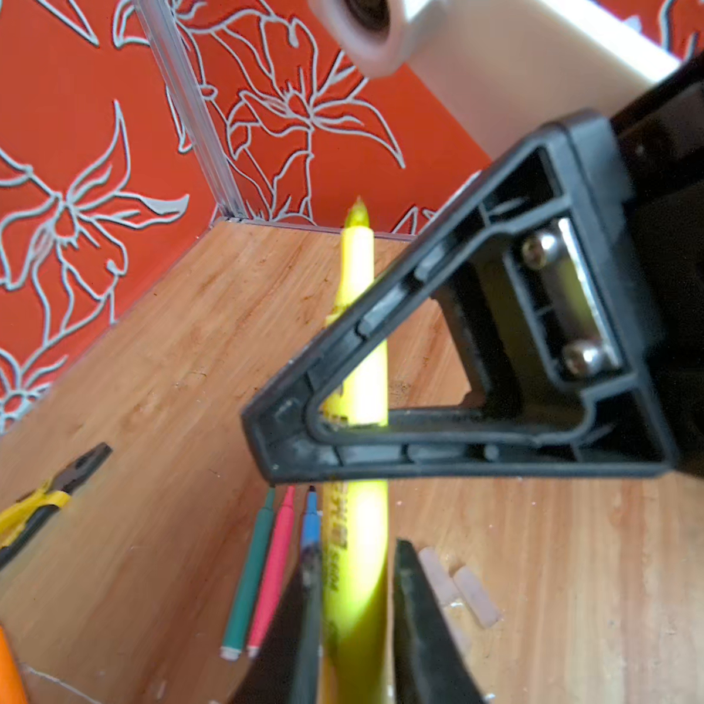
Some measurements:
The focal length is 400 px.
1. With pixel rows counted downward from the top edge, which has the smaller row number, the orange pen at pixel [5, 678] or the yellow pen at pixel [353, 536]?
the yellow pen
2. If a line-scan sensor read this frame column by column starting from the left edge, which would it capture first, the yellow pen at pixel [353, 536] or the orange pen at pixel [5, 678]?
the orange pen
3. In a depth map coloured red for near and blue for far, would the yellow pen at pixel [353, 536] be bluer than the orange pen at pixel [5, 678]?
no
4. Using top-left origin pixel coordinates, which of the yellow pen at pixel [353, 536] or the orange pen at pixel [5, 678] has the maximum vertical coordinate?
the orange pen
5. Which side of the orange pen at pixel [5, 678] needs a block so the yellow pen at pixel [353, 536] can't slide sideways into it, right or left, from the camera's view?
right
